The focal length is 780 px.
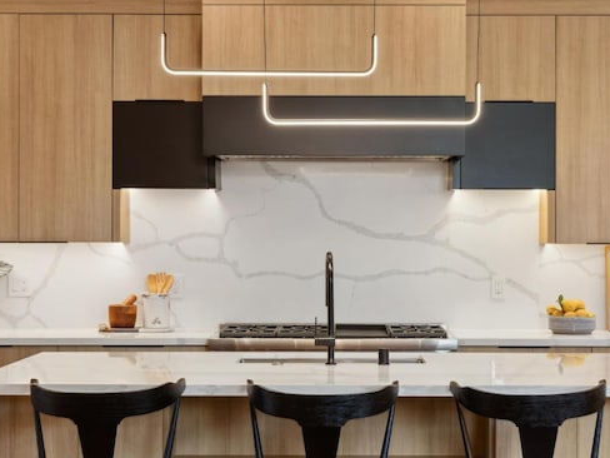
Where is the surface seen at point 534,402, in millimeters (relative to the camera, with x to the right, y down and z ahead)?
(603, 455, 2031)

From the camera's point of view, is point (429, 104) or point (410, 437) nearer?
point (410, 437)

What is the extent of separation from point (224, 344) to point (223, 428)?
1.16 m

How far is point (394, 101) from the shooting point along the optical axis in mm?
3835

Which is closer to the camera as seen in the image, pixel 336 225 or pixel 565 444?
pixel 565 444

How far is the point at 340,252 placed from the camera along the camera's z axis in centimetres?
434

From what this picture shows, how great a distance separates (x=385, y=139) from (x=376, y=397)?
6.49 feet

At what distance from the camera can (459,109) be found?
12.5 ft

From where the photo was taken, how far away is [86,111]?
4.09 meters

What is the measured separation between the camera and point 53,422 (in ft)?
8.31

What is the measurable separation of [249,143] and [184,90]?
0.54 m

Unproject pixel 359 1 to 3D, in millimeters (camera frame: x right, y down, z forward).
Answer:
(274, -1143, 3901)

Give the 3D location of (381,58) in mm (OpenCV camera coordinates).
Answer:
(387, -858, 3894)

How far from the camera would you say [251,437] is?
2.63 meters

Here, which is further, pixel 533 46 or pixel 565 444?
pixel 533 46

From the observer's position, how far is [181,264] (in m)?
4.36

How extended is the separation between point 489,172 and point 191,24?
1.75 metres

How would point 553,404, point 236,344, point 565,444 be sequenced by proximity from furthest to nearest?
point 236,344 → point 565,444 → point 553,404

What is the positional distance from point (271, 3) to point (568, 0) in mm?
1557

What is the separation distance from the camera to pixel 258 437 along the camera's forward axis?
86.3 inches

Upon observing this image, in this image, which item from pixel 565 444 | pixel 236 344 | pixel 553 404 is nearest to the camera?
pixel 553 404

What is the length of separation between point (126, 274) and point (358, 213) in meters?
1.34

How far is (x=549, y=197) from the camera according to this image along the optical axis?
159 inches
